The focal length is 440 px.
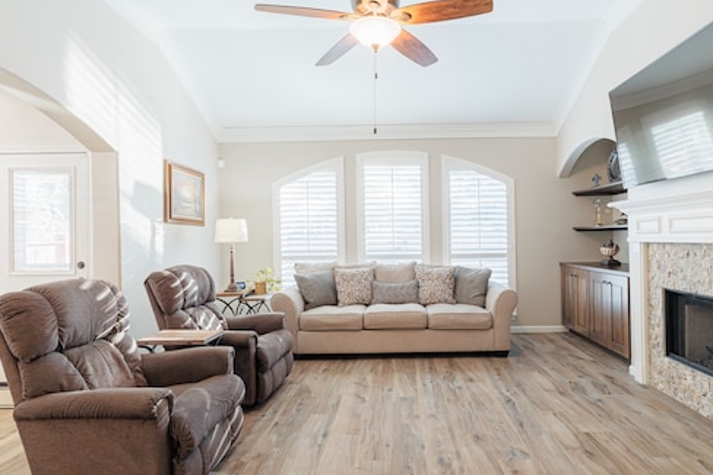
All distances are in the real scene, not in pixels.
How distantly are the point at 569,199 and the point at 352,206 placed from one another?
2904mm

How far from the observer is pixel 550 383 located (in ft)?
12.0

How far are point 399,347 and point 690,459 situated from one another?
2764 millimetres

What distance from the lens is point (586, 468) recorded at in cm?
230

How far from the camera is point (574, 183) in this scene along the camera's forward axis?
563 cm

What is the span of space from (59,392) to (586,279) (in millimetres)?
4832

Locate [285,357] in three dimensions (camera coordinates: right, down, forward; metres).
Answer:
(-0.62, 1.07, 3.93)

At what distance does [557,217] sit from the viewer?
18.5 feet

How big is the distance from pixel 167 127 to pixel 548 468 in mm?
4457

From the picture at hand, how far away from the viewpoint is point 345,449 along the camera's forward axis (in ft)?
8.75

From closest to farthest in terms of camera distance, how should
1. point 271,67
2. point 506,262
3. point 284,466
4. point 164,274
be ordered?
1. point 284,466
2. point 164,274
3. point 271,67
4. point 506,262

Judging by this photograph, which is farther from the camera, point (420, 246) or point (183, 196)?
point (420, 246)

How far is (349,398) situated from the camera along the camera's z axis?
355cm

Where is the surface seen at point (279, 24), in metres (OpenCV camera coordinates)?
(-0.71, -2.03, 4.23)

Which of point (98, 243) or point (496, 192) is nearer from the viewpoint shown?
point (98, 243)

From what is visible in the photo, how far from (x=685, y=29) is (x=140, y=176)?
4.53 meters

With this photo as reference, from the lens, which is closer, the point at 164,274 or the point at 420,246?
the point at 164,274

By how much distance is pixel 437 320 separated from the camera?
4606 mm

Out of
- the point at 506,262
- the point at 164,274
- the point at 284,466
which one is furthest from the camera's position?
the point at 506,262

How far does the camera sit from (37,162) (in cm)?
415

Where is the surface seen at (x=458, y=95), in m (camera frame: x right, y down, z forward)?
(1.24, -1.71, 5.18)

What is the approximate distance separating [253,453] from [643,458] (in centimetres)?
228

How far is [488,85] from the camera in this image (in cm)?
499
